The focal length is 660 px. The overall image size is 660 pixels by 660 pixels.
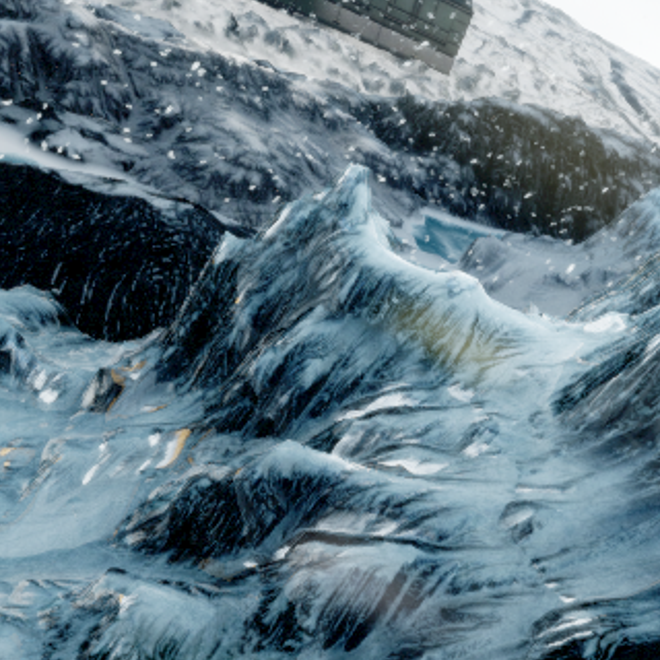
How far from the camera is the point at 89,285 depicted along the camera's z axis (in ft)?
25.9

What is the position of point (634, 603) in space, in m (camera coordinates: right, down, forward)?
(1.04, 0.93, 2.02)

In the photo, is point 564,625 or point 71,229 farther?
point 71,229

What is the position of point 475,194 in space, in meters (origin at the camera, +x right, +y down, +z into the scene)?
(4.10, -3.57, 18.62)

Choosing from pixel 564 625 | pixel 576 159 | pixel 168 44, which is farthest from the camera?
pixel 576 159

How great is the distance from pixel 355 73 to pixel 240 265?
24.4m

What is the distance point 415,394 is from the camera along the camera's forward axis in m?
3.55

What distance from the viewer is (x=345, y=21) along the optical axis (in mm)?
29825

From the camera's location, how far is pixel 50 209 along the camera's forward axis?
28.2ft

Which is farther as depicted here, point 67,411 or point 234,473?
point 67,411

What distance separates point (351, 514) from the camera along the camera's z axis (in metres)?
2.90

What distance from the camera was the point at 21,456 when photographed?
454cm

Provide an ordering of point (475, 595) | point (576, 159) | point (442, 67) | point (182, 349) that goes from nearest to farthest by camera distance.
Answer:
1. point (475, 595)
2. point (182, 349)
3. point (576, 159)
4. point (442, 67)

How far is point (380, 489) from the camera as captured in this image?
2.89m

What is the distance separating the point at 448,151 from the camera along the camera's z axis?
1918 centimetres

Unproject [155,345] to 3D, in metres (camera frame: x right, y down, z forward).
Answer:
(-1.19, 0.16, 4.94)

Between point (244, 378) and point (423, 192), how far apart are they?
1465 centimetres

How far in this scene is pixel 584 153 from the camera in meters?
21.1

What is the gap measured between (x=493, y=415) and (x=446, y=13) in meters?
30.5

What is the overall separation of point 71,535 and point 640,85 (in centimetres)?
5832

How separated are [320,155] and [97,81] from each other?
4541 millimetres

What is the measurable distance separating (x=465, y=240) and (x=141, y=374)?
13.4 m

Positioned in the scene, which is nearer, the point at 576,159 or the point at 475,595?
the point at 475,595
